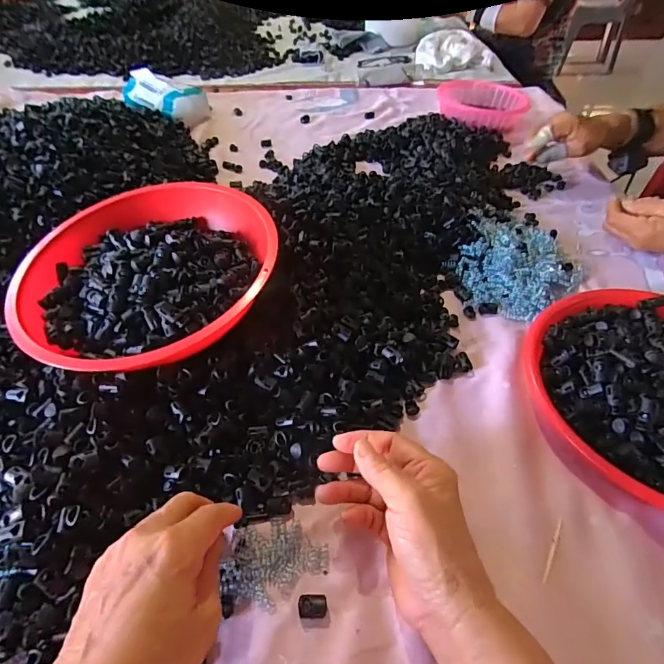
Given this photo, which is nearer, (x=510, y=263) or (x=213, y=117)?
(x=510, y=263)

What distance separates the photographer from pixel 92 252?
468mm

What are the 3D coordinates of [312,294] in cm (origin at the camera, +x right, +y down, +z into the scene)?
(-2.1, -4.0, 45.7)

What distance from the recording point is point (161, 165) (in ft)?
2.093

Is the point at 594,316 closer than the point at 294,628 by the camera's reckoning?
No

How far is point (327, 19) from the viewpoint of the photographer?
1375 mm

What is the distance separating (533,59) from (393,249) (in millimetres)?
1235

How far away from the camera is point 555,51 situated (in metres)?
1.306

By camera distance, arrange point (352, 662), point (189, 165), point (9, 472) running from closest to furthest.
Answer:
1. point (352, 662)
2. point (9, 472)
3. point (189, 165)

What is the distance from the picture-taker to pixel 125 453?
0.337 m

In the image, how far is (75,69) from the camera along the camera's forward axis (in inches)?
42.07

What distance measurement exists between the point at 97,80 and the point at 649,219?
45.86 inches

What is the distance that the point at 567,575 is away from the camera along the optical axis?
311mm

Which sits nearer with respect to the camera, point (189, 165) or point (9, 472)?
point (9, 472)

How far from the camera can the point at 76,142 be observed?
0.581 meters

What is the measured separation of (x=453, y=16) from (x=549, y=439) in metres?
1.433

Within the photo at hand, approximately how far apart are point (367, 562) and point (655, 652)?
19.1 centimetres

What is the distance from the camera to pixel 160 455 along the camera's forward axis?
346 mm

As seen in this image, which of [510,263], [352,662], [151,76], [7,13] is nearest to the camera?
[352,662]

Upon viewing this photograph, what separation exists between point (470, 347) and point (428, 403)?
0.293 feet

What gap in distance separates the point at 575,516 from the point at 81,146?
69.7 cm

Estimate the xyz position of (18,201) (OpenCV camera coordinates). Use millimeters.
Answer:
(-350, -146, 484)

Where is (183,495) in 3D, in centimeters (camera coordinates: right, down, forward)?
(-10.0, 11.0, 29.2)
